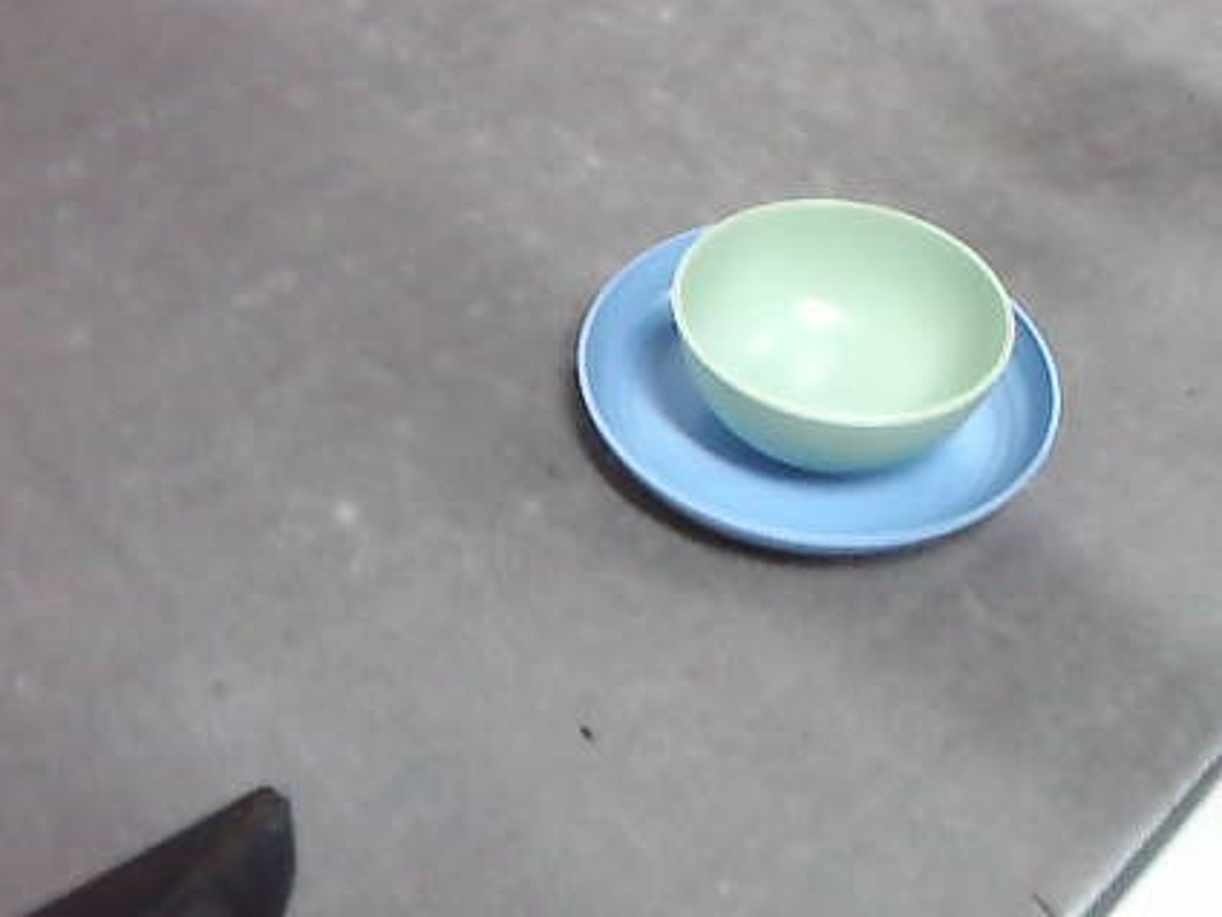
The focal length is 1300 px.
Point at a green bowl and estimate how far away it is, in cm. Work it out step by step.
Pixel: (848, 330)
Edge pixels: (681, 335), (1013, 335)
Size in the image = 1013 − 681 = 332 px
Actual size ≈ 13.1 cm
Depth = focal length × actual size / size in the image = 1300 × 13.1 / 332 = 51.3 cm
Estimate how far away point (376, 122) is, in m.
0.672
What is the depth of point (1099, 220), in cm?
66.9
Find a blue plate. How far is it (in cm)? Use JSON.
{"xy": [655, 422], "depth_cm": 52.9}
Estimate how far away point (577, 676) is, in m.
0.455
